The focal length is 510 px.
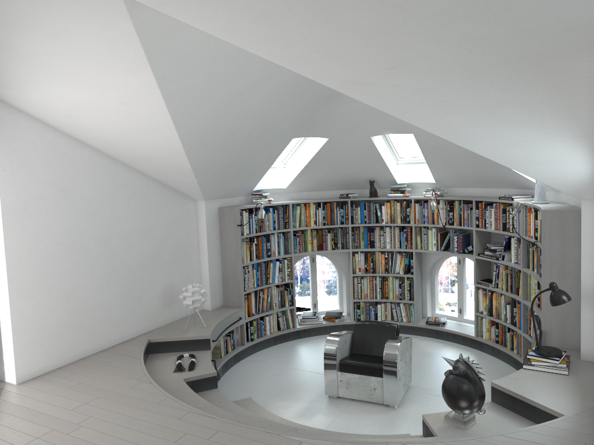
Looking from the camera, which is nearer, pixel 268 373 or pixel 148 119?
pixel 148 119

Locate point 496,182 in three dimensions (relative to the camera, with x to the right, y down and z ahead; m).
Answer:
(2.60, -0.32, 6.70)

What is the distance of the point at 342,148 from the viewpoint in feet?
23.0

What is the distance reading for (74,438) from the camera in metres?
3.69

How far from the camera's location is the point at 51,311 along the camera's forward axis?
4.99 m

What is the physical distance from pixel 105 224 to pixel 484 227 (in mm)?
4672

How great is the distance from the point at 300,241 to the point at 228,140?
267cm

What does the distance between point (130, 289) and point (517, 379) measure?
160 inches

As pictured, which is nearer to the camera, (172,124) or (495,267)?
(172,124)

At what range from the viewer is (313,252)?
7.66 metres

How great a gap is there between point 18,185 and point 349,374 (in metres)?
3.80

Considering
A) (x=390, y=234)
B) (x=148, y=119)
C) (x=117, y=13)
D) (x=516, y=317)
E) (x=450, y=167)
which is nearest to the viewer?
(x=117, y=13)

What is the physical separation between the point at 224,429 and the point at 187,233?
3319mm

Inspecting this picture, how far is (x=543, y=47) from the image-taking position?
105 inches

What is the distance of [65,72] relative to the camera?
12.6 feet

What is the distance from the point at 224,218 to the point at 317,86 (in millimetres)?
2432

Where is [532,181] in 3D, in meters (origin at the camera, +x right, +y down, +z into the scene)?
(2.74, -0.30, 6.00)

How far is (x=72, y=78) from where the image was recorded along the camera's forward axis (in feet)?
12.8

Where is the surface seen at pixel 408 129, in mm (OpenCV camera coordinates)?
(1395, -970, 6424)

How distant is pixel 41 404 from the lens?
426 cm

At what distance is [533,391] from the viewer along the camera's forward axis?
13.5ft

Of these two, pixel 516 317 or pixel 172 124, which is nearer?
pixel 172 124

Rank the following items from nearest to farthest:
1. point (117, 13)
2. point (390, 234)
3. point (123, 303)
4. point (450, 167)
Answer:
1. point (117, 13)
2. point (123, 303)
3. point (450, 167)
4. point (390, 234)
